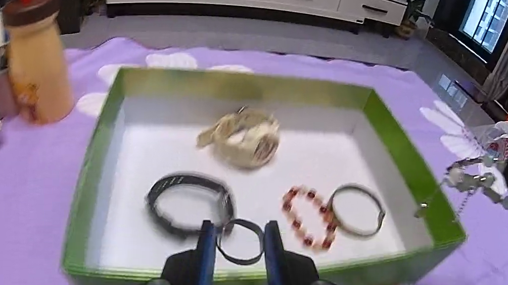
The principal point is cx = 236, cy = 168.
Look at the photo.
> What would the coordinates of the yellow bottle be in the camera's reference frame (x right, y down, z forward), in millimeters?
(-206, -85, 266)
> How is the gold-toned watch positioned relative to the camera? Give its x, y, z in millimeters, where the axes are x right, y down, z forward.
(8, -10, 285)
